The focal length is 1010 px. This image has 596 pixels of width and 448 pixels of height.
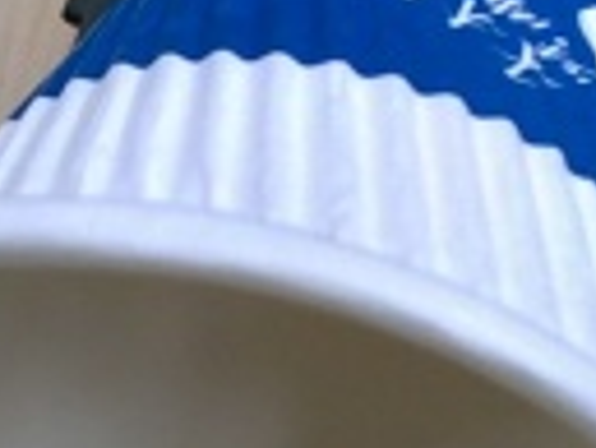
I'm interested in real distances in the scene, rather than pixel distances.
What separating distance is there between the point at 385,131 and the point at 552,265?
0.49 inches

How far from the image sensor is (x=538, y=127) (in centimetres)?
7.0

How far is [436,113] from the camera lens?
0.07 metres

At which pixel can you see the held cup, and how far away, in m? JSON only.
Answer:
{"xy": [344, 196], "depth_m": 0.056}

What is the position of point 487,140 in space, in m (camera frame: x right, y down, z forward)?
(0.011, -0.005, 0.065)

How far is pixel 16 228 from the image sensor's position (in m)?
0.05

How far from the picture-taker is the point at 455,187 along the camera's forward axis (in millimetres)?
60

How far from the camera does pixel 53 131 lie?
63 millimetres

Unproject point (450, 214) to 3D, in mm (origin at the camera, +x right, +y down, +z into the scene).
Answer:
(8, 0, 58)

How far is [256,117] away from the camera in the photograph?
61mm

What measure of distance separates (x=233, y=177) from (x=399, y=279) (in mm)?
11

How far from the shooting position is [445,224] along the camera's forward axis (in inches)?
2.24

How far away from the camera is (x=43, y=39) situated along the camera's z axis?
0.917 feet
